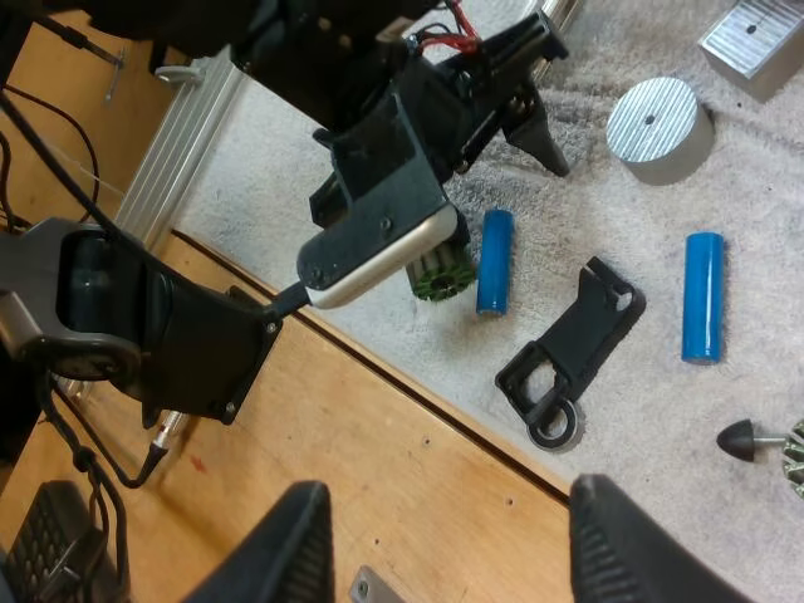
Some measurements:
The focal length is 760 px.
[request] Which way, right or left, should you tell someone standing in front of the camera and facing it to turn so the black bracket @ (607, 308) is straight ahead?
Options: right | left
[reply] left
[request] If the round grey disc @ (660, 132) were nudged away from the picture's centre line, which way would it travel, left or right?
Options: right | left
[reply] right
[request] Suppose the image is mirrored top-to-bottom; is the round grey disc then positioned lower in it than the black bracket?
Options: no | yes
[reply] yes
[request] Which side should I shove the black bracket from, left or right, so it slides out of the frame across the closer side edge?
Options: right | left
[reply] left
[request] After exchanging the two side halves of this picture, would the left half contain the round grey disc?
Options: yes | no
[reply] yes
